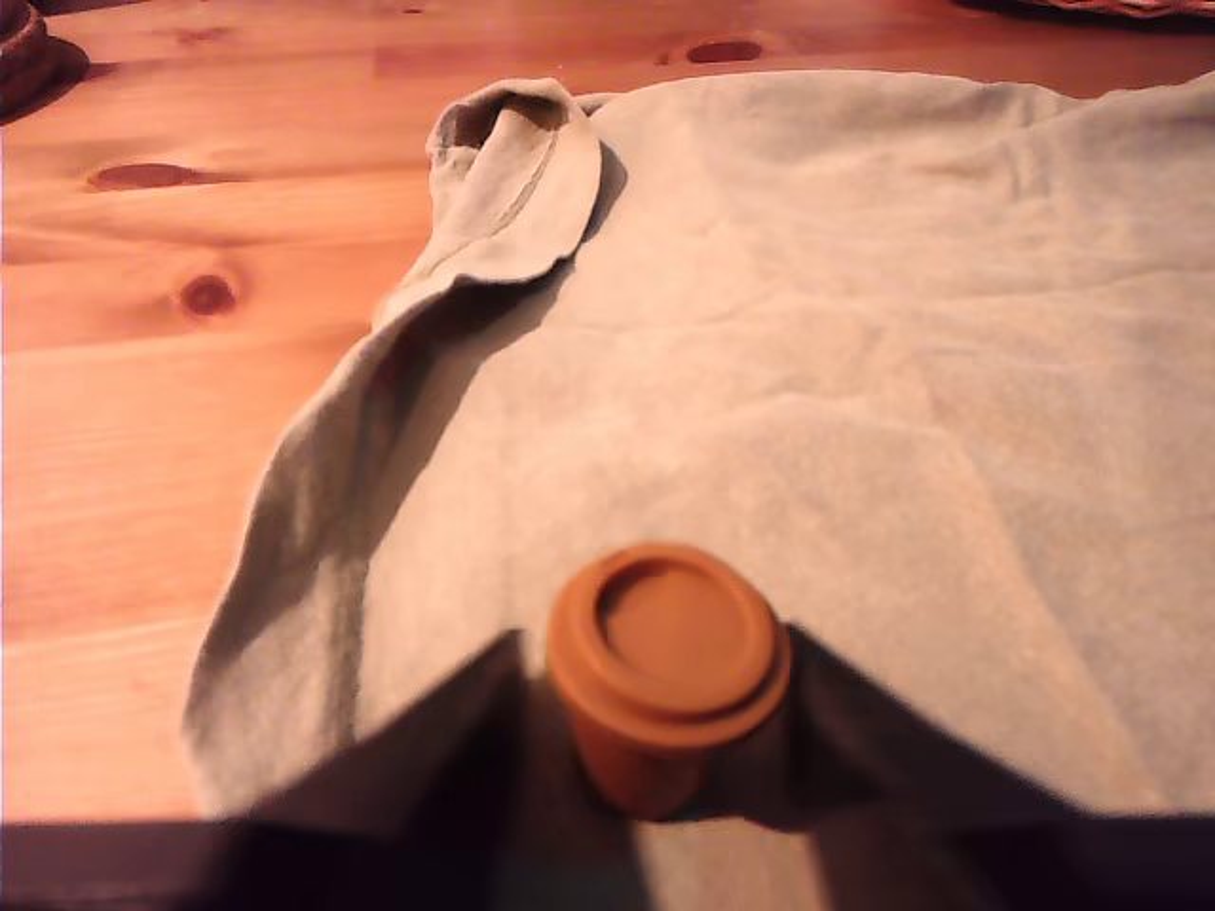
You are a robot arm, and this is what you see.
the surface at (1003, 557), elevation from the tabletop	0.0 centimetres
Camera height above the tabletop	11.8 centimetres
